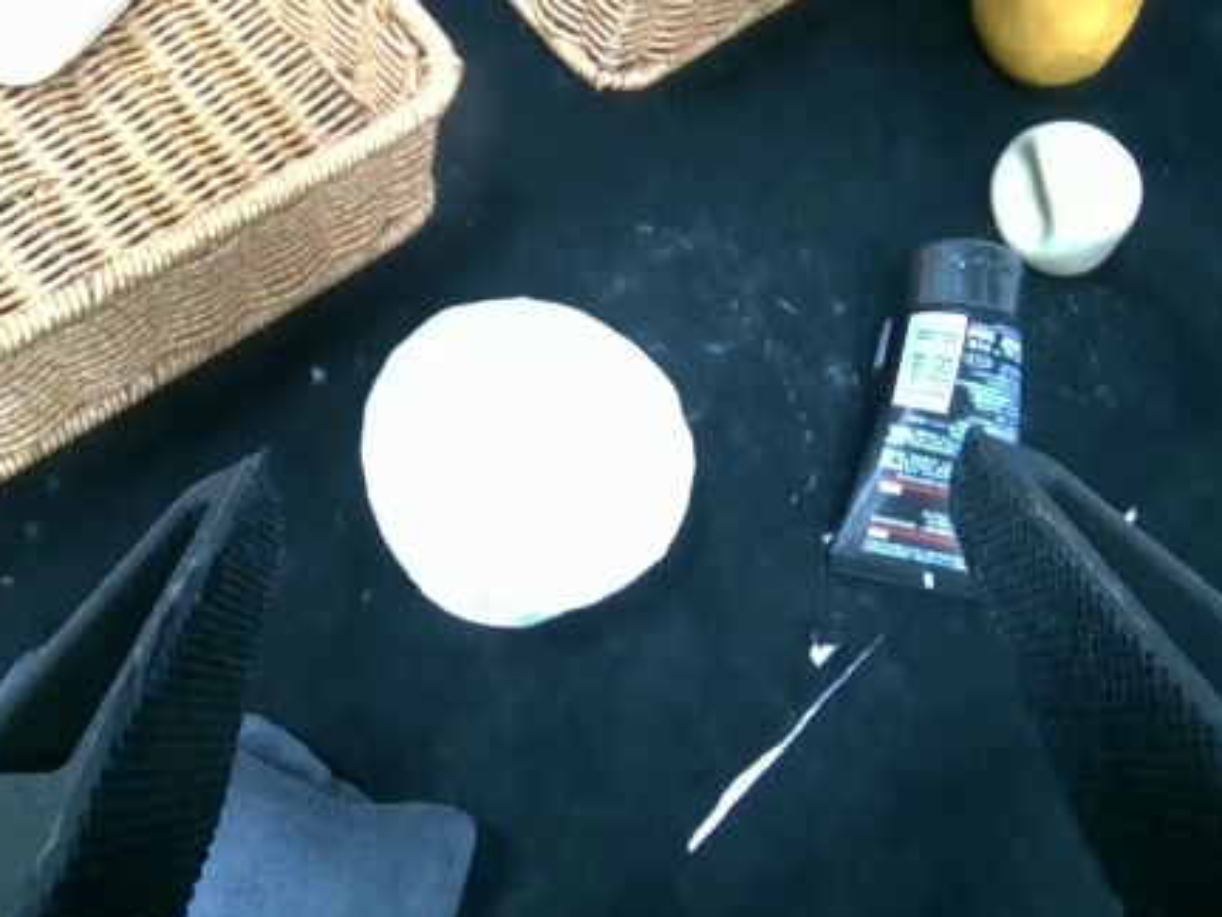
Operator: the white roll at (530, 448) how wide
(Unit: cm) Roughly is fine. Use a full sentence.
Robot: From the image, the width of the white roll at (530, 448) is estimated at 10 cm.
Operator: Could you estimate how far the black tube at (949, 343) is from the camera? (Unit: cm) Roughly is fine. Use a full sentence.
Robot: The camera sees the black tube at (949, 343) at a depth of 33 cm.
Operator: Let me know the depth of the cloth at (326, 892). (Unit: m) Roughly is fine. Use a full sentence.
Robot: The camera is separated from the cloth at (326, 892) by 0.22 m.
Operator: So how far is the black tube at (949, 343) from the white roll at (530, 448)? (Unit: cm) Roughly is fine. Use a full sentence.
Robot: The distance separating the black tube at (949, 343) and the white roll at (530, 448) is roughly 16 cm.
